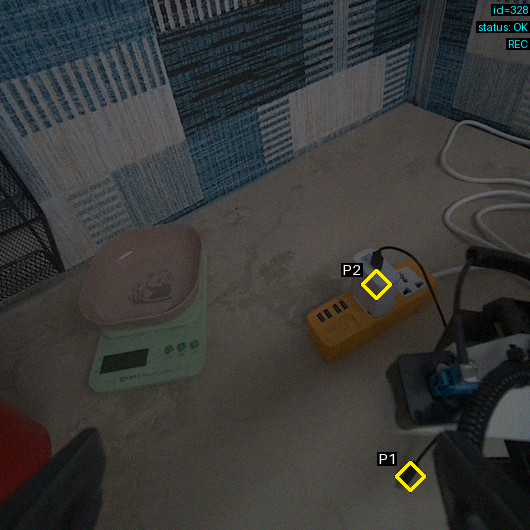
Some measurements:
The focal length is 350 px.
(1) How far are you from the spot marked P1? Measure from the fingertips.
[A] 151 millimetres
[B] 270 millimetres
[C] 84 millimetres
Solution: B
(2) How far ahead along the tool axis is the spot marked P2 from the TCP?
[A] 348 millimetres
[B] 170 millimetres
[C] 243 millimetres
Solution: C
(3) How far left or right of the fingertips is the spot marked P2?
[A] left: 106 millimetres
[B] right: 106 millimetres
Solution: B
